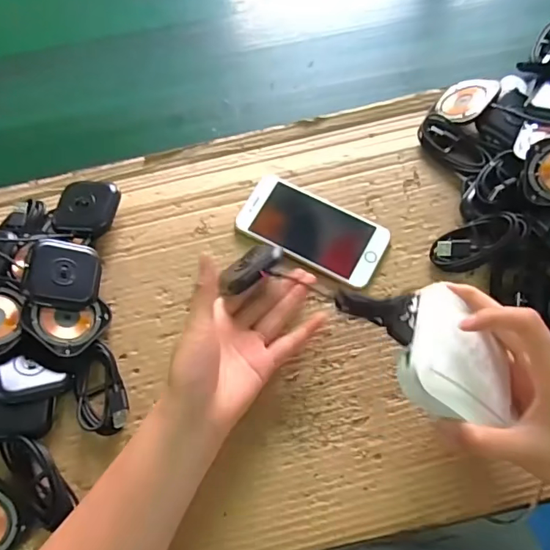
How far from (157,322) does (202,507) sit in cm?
15.9

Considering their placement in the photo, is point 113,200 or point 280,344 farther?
point 113,200

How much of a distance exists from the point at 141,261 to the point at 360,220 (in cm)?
20.9

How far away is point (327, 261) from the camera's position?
425mm

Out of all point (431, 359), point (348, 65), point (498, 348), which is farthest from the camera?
point (348, 65)

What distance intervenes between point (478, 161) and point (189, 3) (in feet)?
1.39

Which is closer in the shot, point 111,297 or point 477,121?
point 111,297

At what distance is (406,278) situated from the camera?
0.42m

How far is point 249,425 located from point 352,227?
7.94 inches

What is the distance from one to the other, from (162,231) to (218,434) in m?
0.21

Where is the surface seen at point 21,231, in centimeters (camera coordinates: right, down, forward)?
(-23.6, -4.0, 43.6)

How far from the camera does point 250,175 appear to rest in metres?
0.47

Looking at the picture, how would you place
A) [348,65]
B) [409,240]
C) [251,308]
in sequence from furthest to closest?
1. [348,65]
2. [409,240]
3. [251,308]

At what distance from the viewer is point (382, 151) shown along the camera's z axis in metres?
0.48

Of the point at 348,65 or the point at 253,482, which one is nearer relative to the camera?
the point at 253,482

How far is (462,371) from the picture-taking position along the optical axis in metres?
0.30

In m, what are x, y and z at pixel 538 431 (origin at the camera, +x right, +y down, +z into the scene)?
(0.161, 0.096, 0.281)

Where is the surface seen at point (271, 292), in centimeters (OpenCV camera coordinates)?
(-0.3, 1.6, 39.9)

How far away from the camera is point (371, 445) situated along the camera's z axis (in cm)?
37.3

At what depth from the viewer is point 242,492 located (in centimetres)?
36.2

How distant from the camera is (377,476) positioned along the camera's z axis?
363 mm

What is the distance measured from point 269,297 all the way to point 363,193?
0.15 metres

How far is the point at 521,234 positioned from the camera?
15.42 inches
